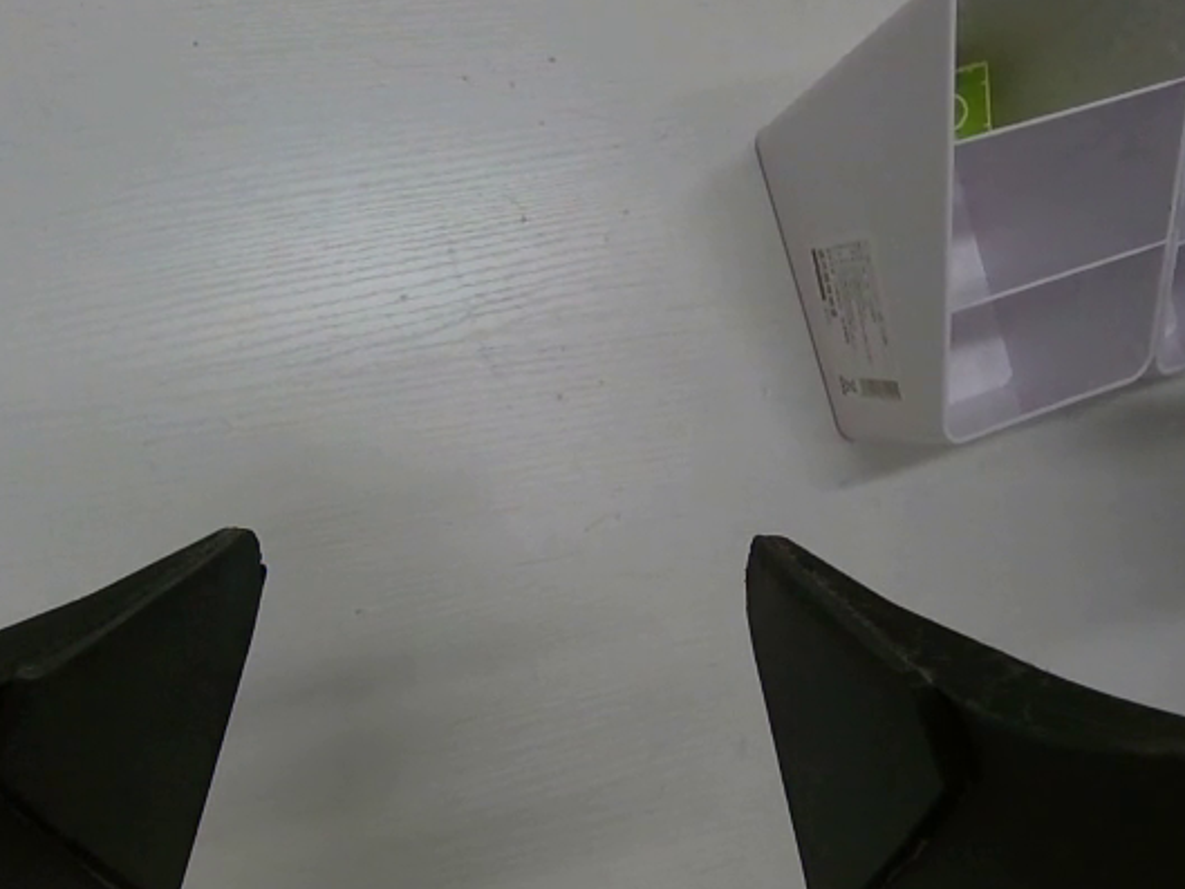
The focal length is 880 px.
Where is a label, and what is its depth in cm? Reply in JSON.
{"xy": [852, 303], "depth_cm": 33.6}
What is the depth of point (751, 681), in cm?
37.6
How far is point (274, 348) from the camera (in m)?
0.34
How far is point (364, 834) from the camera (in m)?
0.34
